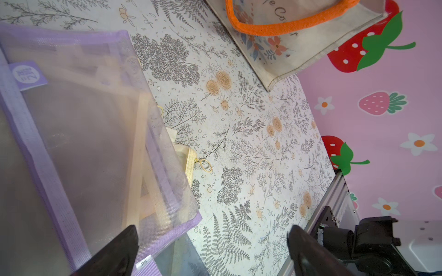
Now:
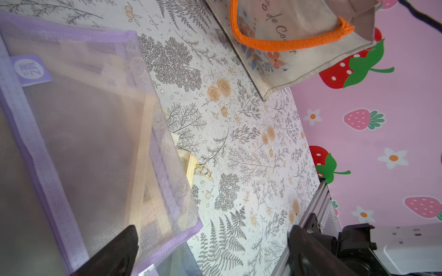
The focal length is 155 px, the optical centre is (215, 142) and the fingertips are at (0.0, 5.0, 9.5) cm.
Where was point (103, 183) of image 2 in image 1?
[100, 180]
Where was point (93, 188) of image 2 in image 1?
[92, 185]
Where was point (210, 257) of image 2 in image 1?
[213, 251]
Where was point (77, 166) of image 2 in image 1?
[75, 164]
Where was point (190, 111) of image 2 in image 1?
[188, 106]
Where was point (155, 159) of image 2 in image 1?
[152, 155]
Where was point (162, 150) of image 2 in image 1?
[160, 146]
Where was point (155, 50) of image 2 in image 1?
[151, 48]
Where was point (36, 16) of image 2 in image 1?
[34, 26]
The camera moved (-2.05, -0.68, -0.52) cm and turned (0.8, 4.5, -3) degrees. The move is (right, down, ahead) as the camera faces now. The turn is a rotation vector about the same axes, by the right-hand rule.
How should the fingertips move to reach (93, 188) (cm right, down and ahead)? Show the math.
Same point in image 1: (92, 185)
Lens distortion: small
With the camera's turn undone = (92, 185) rotated by (-0.8, -4.5, 3) degrees = (68, 183)
Parallax in x = 68 - 93 = -25 px
Pixels from centre = 68 - 215 = -147 px
Depth = (focal length * move right - pixels from centre * move ahead) / parallax = (155 * (-2.05) - (-147) * (-0.52)) / (-25) = (-317.75 - 76.44) / (-25) = -394.19 / (-25) = 15.8 cm
Right of the camera: about -12.5 cm
Down from the camera: about 4.4 cm
Offset = (right, down, depth) - fingertips = (-12.5, 4.4, 15.8) - (0.0, 5.0, 9.5) = (-12.5, -0.6, 6.3) cm
Would the fingertips close on that exact spot? no
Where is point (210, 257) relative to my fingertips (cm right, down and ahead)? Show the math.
Same point in image 1: (213, 251)
Lens distortion: small
With the camera's turn undone = (213, 251) rotated by (-0.8, -4.5, 3) degrees = (195, 254)
Parallax in x = 195 - 210 = -15 px
Pixels from centre = 195 - 215 = -20 px
Depth = (focal length * move right - pixels from centre * move ahead) / parallax = (155 * (-2.05) - (-20) * (-0.52)) / (-15) = (-317.75 - 10.4) / (-15) = -328.15 / (-15) = 21.9 cm
Right of the camera: about -0.7 cm
Down from the camera: about 15.2 cm
Offset = (right, down, depth) - fingertips = (-0.7, 15.2, 21.9) - (0.0, 5.0, 9.5) = (-0.7, 10.2, 12.4) cm
Would the fingertips close on that exact spot? no
